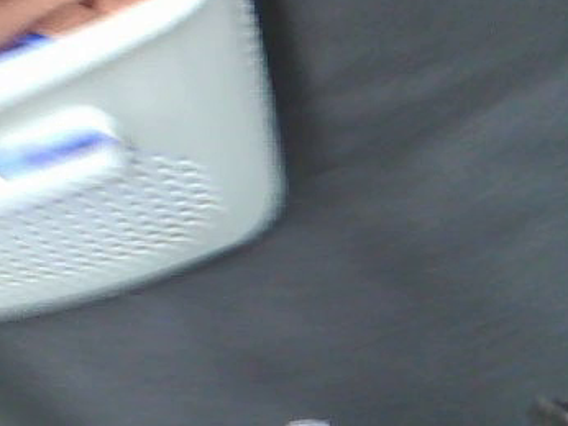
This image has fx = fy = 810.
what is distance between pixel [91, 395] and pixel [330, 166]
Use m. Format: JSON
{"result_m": 0.187}

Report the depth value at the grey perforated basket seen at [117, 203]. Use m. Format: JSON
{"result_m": 0.374}

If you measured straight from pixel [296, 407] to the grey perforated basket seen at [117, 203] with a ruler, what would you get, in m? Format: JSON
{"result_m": 0.137}

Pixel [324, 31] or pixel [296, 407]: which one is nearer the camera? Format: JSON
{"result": "pixel [296, 407]"}

